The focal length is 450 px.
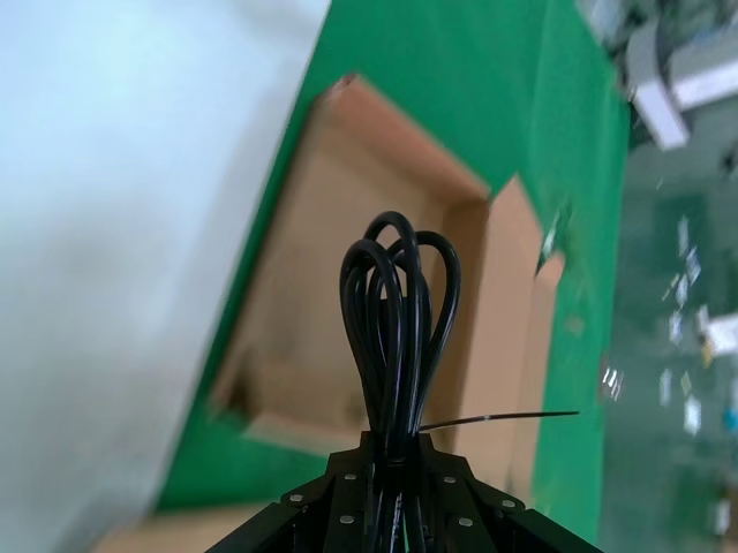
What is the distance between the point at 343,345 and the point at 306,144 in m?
0.151

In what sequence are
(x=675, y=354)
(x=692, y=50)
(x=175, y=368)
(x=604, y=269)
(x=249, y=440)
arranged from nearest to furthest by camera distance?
(x=175, y=368) → (x=249, y=440) → (x=604, y=269) → (x=692, y=50) → (x=675, y=354)

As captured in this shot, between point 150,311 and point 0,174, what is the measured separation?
0.096m

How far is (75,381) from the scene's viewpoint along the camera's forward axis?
22.9cm

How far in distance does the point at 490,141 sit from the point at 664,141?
2.780m

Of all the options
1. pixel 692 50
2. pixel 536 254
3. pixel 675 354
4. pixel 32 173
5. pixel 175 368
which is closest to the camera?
pixel 32 173

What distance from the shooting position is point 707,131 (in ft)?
13.060

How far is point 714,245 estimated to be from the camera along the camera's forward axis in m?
3.762

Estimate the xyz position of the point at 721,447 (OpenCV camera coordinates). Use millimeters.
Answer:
(2616, 1258, 3340)

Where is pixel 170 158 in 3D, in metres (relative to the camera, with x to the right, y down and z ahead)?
(-0.122, -0.073, 0.271)

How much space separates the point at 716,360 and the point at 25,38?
14.263 ft

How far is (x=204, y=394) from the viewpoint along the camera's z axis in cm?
27.6

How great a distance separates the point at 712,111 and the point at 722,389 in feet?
8.361

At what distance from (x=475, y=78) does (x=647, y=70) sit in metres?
2.483

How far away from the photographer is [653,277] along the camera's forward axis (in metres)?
2.922

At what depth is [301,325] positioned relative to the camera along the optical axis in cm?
32.8

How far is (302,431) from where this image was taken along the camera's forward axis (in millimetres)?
267

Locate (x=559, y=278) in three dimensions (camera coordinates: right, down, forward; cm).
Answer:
(24.1, -0.2, 57.7)

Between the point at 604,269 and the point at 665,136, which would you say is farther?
the point at 665,136

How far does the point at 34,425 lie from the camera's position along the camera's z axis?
0.709 ft

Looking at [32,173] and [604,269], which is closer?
[32,173]

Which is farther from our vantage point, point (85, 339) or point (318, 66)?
point (318, 66)

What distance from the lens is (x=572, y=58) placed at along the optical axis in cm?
67.8
